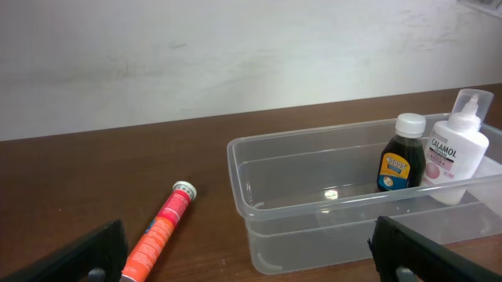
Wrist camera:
Input: Which of the white bottle near [457, 144] and the orange tube is the more distant one from the gripper's fingertips?
Output: white bottle
Input: In terms of the image's left and right, which way does the container near [325, 184] go to reach the white bottle near [457, 144]?
Output: right
Input: Give the sideways direction in the photo in which the dark bottle near [401, 168] must be moved to align with the gripper.
Output: left
Input: Judging by the image, which way, down or up, should the dark bottle near [401, 168] go to reach the orange tube?
Output: down
